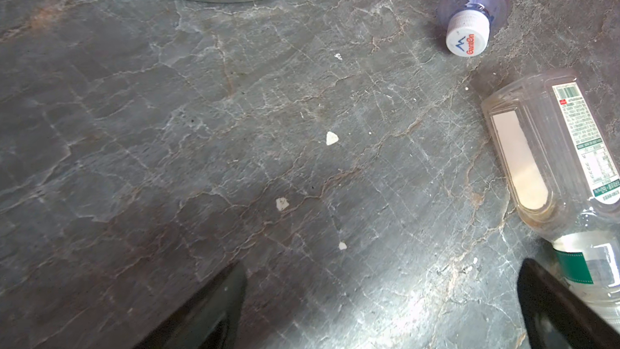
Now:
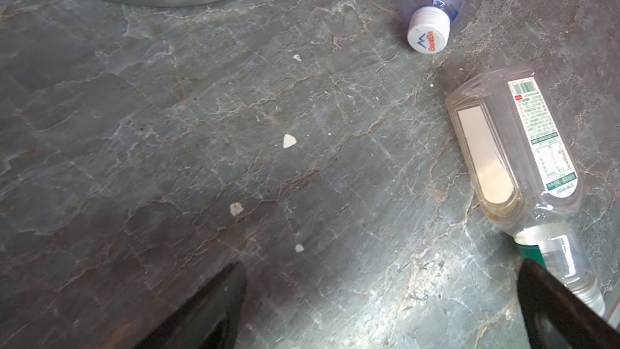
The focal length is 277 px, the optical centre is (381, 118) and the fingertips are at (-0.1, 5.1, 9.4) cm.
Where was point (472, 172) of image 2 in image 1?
[508, 177]
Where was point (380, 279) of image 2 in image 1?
[420, 281]
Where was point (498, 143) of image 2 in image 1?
[536, 148]
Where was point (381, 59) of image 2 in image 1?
[417, 61]
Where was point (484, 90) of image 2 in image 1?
[525, 94]
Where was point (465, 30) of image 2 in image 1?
[497, 35]
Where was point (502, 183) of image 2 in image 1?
[537, 188]
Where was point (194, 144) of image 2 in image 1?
[242, 138]
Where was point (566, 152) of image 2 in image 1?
[610, 158]
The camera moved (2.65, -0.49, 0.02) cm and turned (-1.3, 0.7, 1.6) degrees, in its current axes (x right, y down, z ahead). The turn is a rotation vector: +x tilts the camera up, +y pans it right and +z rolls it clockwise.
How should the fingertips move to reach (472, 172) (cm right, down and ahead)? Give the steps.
In image 1: (508, 177)
Lens distortion: small
Corrected for the turn = (508, 177) rotated by (1.3, -0.7, -1.6) degrees = (505, 167)
Shift in x = 505 − 472 = 33 px
Pixels from centre = 505 − 381 = 124 px
Depth = (focal length × move right − pixels from centre × move ahead) ÷ shift = (277 × 2.65 − 124 × 0.02) ÷ 33 = (734.05 − 2.48) ÷ 33 = 731.57 ÷ 33 = 22.2 cm
Right of the camera ≈ 7.3 cm
Down from the camera ≈ 4.1 cm
From the fingertips = (right, down, depth) − fingertips = (7.3, 4.1, 22.2) − (-0.1, 5.1, 9.4) = (7.4, -1.0, 12.8) cm
Would the fingertips close on that exact spot? no
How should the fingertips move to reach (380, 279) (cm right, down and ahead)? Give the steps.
In image 1: (420, 281)
Lens distortion: small
Corrected for the turn = (420, 281) rotated by (1.3, -0.7, -1.6) degrees = (420, 271)
Shift in x = 420 − 380 = 40 px
Pixels from centre = 420 − 381 = 39 px
Depth = (focal length × move right − pixels from centre × move ahead) ÷ shift = (277 × 2.65 − 39 × 0.02) ÷ 40 = (734.05 − 0.78) ÷ 40 = 733.27 ÷ 40 = 18.3 cm
Right of the camera ≈ -0.1 cm
Down from the camera ≈ 9.9 cm
From the fingertips = (right, down, depth) − fingertips = (-0.1, 9.9, 18.3) − (-0.1, 5.1, 9.4) = (0.0, 4.8, 8.9) cm
Would the fingertips close on that exact spot? no
